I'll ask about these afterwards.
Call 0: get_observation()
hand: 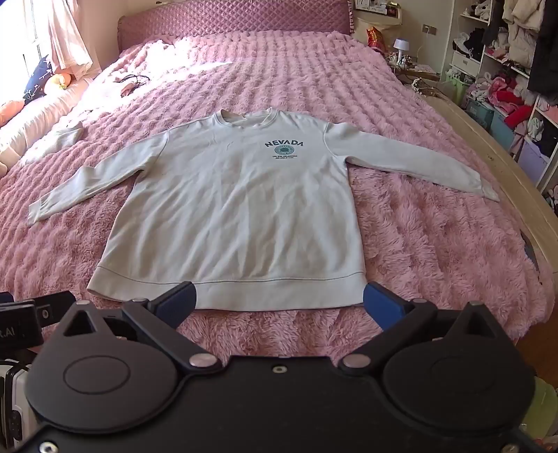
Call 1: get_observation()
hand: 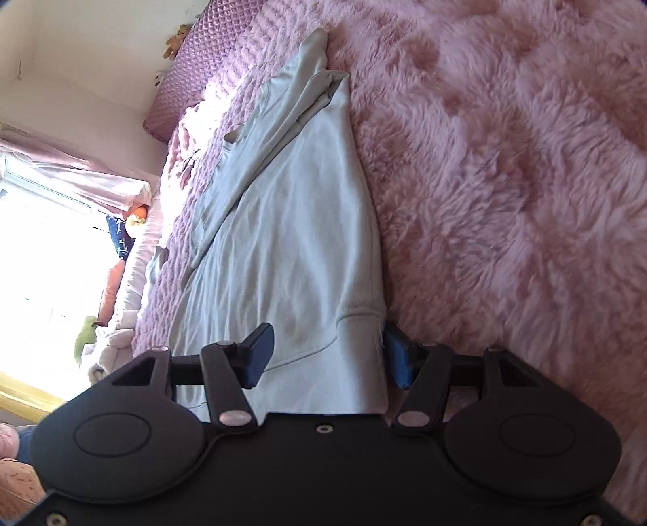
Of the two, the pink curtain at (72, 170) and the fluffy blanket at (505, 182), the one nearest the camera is the fluffy blanket.
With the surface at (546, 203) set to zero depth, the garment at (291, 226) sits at 156 mm.
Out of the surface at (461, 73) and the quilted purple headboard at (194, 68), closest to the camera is the surface at (461, 73).
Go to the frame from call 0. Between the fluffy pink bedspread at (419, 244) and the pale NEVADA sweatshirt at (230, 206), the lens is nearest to the fluffy pink bedspread.
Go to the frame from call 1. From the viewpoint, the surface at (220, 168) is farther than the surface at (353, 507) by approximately 601 mm.
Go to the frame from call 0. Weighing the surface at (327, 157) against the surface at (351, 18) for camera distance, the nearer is the surface at (327, 157).
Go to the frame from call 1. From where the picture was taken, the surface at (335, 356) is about 158 mm away.
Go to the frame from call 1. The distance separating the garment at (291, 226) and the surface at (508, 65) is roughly 192 mm.
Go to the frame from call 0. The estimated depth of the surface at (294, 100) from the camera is 834 mm.
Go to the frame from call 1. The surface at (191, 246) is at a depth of 595 mm.
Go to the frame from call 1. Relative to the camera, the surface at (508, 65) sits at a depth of 104 mm.
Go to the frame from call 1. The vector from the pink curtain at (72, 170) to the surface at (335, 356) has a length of 2106 mm.
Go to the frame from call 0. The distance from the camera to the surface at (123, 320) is 76 mm.
